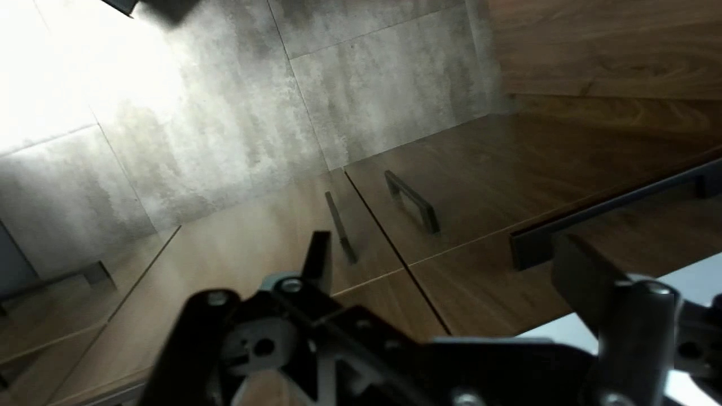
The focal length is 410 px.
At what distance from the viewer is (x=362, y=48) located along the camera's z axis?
100.4cm

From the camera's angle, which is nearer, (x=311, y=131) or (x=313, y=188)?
(x=313, y=188)

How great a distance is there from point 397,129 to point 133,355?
2.619ft

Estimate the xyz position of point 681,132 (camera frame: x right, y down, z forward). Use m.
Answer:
(0.416, -0.095, 0.543)

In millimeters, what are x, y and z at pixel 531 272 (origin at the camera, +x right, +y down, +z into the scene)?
(145, 59, 360)

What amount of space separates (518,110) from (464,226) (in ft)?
2.154

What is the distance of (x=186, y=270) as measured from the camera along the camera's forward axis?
64.2 cm

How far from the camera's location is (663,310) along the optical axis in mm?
106

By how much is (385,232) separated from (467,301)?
20.6 centimetres

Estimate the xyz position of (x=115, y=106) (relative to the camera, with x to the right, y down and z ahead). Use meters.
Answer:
(-0.566, -0.223, 0.942)

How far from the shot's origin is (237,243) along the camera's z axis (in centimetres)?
69.1

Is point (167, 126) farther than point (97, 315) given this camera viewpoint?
Yes

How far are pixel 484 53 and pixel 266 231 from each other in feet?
2.406

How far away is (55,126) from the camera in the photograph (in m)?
0.931

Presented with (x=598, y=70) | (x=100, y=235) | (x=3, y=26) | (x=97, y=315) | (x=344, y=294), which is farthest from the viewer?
(x=100, y=235)

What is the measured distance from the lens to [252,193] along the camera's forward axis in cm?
105.2

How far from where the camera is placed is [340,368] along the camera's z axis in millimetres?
96

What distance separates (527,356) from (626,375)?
2.1 cm

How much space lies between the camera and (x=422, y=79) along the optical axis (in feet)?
3.456

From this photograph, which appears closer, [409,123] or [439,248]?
[439,248]

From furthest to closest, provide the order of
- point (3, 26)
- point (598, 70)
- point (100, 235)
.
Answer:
point (100, 235) > point (3, 26) > point (598, 70)

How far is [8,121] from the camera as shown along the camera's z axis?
2.994 feet

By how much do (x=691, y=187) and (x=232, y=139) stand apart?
0.891 metres
